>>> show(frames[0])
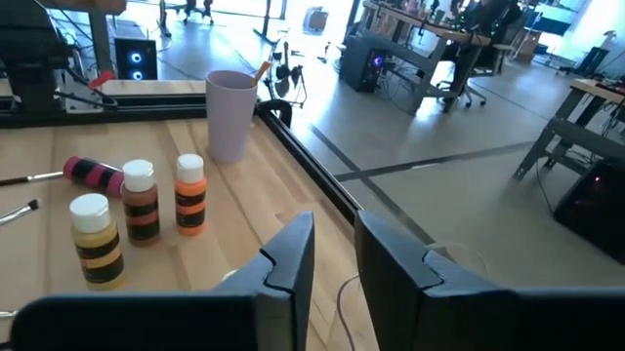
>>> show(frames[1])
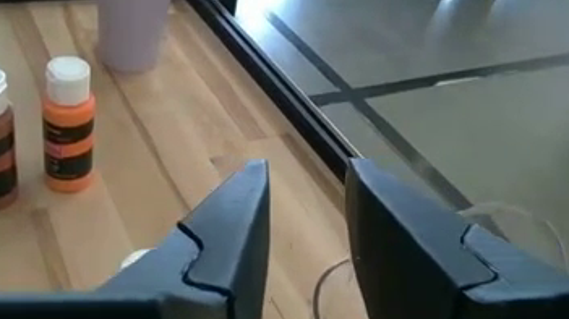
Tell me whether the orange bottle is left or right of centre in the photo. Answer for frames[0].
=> left
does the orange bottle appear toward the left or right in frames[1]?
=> left
